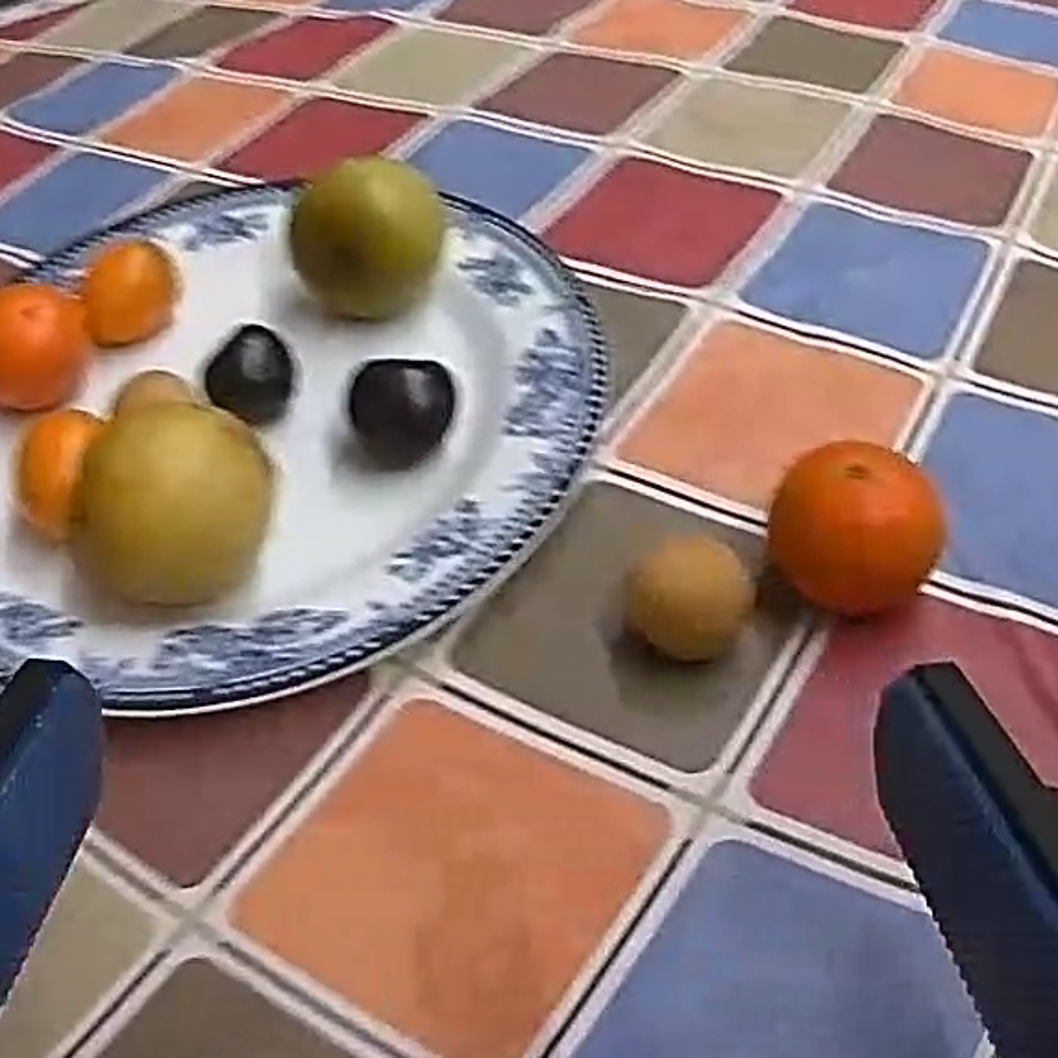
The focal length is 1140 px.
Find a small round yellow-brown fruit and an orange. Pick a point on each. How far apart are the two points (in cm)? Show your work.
Small round yellow-brown fruit: pixel (690, 589), depth ≈ 23.5 cm
Orange: pixel (855, 522), depth ≈ 23.3 cm
Gap in the image plane ≈ 3.8 cm
Depth gap = 23.5 − 23.3 = 0.2 cm
Straight-line distance = √(gap in the image plane² + depth gap²) = √(3.8² + 0.2²) = 3.8 cm
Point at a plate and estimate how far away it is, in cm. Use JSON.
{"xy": [372, 555], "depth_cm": 27.1}
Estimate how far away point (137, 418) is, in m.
0.256
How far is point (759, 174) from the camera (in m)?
0.397
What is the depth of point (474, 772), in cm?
22.9
